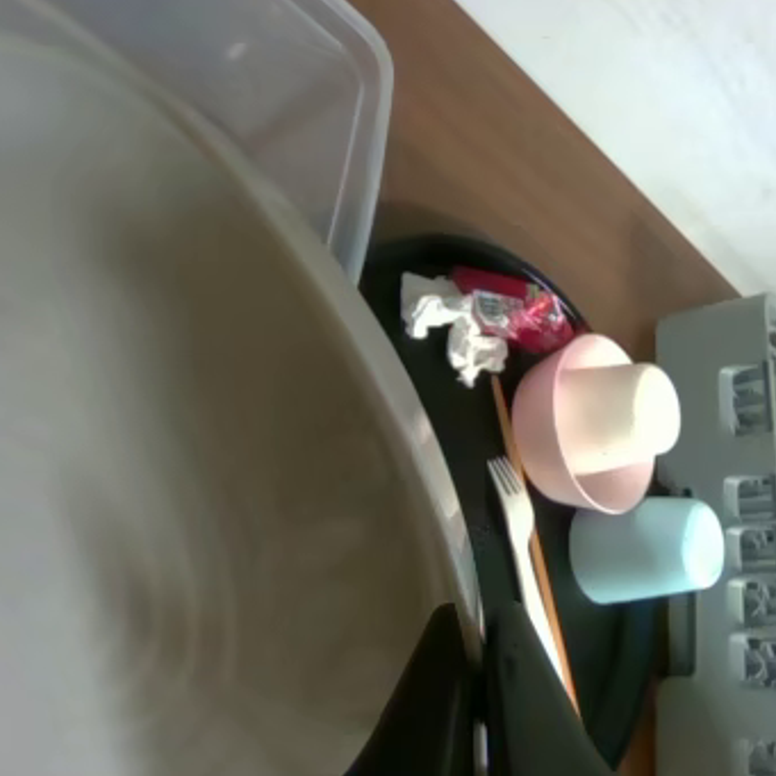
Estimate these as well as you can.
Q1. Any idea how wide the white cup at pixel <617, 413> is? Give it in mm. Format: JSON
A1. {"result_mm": 77}

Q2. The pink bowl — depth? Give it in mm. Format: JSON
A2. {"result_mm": 488}

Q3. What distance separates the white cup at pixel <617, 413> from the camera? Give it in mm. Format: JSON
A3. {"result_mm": 455}

